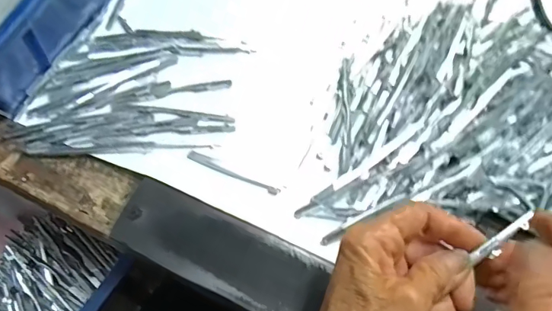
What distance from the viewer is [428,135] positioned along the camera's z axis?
35.8 centimetres

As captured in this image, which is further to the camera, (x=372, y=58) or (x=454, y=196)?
(x=372, y=58)

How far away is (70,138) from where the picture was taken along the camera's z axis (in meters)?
0.344

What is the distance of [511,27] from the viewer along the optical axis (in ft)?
1.429

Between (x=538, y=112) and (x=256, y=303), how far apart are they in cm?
26.3

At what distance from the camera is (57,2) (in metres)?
0.339

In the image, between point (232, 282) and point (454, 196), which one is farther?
point (454, 196)

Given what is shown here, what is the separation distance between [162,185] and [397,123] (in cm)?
19.2

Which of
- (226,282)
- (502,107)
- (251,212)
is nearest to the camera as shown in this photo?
(226,282)

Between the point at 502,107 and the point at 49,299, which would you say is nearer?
the point at 502,107

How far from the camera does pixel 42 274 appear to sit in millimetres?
426

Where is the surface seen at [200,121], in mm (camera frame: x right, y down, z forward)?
(-63, -28, 365)

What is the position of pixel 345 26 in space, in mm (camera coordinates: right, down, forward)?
(62, -118, 423)

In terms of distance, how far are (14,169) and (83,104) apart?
7.5cm

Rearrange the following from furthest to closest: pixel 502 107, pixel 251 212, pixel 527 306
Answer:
pixel 502 107 → pixel 251 212 → pixel 527 306

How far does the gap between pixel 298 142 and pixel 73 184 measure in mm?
181

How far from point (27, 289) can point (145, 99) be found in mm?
224

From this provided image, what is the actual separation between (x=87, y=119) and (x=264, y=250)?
178 mm

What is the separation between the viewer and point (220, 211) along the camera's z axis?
326 millimetres

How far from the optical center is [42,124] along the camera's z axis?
13.73 inches

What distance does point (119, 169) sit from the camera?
1.122ft

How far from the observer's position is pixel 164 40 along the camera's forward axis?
391 mm

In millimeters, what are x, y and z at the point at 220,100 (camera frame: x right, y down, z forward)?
(-48, -46, 377)
